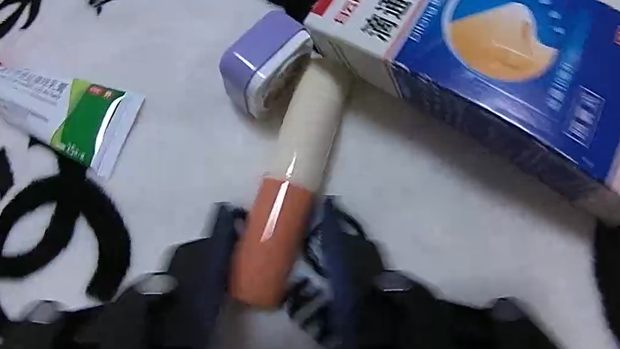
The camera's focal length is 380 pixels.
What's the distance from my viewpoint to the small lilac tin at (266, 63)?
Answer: ~11.8 cm
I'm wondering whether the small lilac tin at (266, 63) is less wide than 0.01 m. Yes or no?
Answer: no
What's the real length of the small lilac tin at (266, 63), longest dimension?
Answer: ~3.5 cm
